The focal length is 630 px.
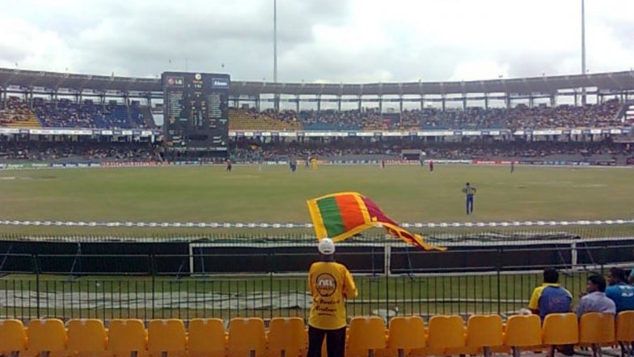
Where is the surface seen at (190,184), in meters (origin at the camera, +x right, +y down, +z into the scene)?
(-9.45, 0.42, 47.00)

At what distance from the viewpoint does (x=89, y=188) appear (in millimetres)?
43906

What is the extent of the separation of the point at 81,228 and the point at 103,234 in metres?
2.18

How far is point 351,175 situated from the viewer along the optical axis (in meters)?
58.0

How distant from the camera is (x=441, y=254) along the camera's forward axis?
1627cm

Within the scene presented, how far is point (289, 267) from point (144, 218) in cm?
1281

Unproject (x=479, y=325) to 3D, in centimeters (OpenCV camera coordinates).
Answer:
(218, 197, 848)

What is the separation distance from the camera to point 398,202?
3262cm

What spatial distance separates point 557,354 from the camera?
29.7ft

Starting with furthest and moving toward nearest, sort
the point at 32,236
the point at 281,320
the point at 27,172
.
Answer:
the point at 27,172, the point at 32,236, the point at 281,320

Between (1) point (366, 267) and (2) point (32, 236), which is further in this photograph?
(2) point (32, 236)

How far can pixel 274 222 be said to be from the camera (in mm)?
25625

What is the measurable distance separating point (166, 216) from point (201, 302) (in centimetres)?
1514

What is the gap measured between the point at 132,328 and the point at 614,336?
6.44 m

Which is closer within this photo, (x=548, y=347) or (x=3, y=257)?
(x=548, y=347)

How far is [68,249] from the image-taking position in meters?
16.0

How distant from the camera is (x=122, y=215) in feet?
92.2

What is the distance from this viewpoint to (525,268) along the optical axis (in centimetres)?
1639

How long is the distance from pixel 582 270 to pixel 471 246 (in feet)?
9.94

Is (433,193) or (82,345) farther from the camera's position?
(433,193)

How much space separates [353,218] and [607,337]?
12.4 feet

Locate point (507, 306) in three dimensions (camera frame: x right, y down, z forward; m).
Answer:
(3.89, 2.61, 12.84)

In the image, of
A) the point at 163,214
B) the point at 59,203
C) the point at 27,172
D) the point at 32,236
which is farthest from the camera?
the point at 27,172
